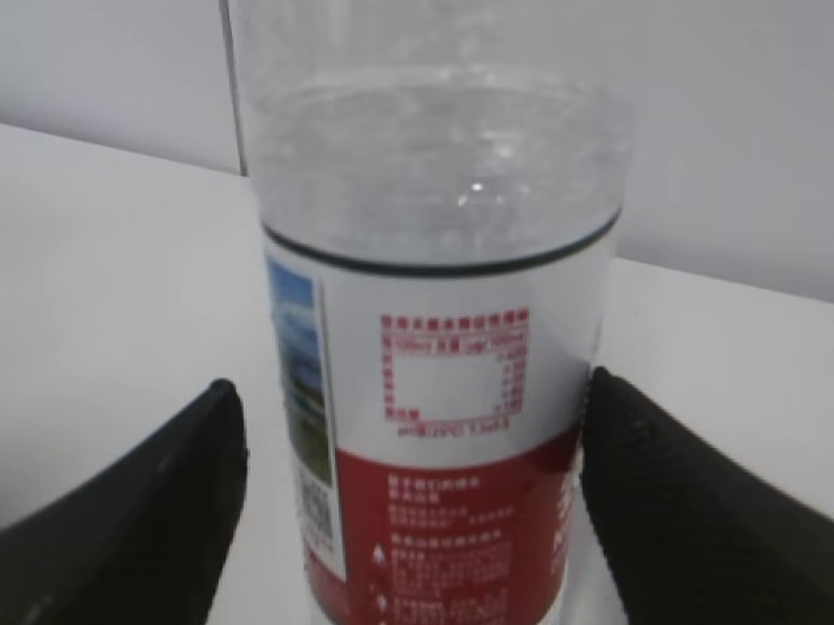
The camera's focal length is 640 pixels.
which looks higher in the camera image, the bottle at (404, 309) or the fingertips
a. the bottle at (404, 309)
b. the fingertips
a.
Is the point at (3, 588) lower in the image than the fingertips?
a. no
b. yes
b.
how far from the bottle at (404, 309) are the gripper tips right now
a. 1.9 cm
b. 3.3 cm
b.
